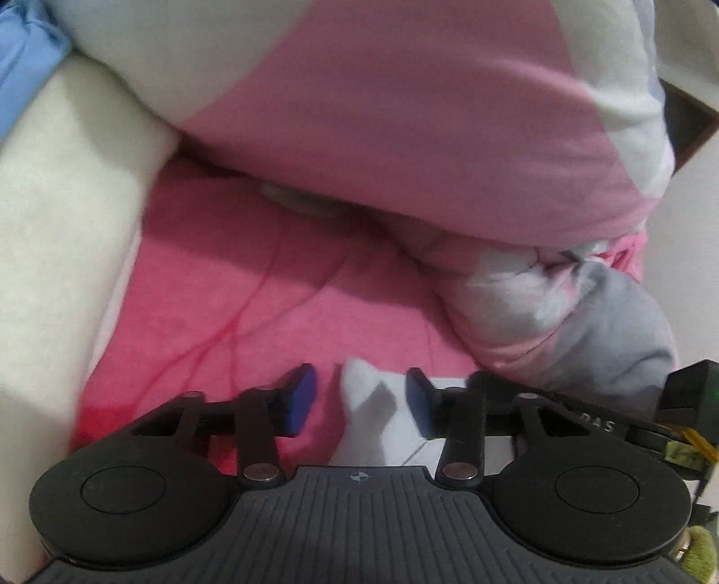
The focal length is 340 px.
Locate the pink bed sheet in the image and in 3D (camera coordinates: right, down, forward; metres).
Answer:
(234,306), at (-0.054, 0.005, 0.138)

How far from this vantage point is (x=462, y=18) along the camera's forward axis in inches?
2.73

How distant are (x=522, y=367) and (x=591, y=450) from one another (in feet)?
0.613

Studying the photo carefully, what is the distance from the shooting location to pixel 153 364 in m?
0.102

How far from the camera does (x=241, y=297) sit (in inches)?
5.61

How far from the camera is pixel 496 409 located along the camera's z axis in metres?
0.087

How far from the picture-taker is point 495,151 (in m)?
0.119

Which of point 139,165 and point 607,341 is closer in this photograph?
point 139,165

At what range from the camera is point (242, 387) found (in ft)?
0.396

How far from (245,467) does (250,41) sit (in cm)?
11.8

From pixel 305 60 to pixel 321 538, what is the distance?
12.1cm

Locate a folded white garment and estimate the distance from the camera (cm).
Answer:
(366, 404), 14.4 cm

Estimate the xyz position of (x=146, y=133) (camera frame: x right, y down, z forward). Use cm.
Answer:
(-8.6, -6.4, 10.3)

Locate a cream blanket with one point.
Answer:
[59, 215]

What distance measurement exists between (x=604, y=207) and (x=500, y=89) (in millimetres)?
115

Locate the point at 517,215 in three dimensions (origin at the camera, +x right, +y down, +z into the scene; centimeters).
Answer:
(8.4, -4.2, 16.3)

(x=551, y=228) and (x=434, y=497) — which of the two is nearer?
(x=434, y=497)

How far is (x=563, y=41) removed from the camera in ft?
0.230

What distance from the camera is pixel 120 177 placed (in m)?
0.094

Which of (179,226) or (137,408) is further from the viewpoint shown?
(179,226)
